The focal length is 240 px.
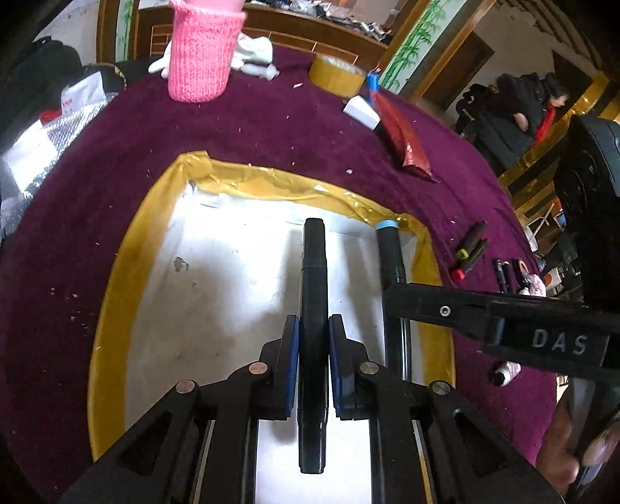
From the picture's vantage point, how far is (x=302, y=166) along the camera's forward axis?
217 mm

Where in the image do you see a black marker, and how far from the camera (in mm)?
(313, 271), 128 mm

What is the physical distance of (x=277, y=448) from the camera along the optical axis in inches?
4.16

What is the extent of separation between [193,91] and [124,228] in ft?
0.602

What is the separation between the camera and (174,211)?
0.420ft

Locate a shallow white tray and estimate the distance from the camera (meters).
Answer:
(124, 279), 0.085 meters

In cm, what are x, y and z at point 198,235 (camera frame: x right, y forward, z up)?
(-7.3, 14.3, 1.7)

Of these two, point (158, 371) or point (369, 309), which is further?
point (369, 309)

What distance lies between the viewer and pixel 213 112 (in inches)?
8.38

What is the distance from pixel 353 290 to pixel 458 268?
0.487 ft

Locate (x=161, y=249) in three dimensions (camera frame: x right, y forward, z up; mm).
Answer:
(-89, 122, 7)

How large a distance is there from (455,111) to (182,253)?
17.453 feet

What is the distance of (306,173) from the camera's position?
0.214 metres

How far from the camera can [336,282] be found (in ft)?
0.537

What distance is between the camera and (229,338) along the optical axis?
0.125m

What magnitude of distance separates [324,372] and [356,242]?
4.22 inches

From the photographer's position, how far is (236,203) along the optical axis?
153 millimetres

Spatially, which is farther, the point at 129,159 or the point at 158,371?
the point at 129,159

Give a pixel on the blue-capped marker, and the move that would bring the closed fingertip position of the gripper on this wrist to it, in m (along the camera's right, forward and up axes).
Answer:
[389,248], offset (0.051, 0.016, 0.043)
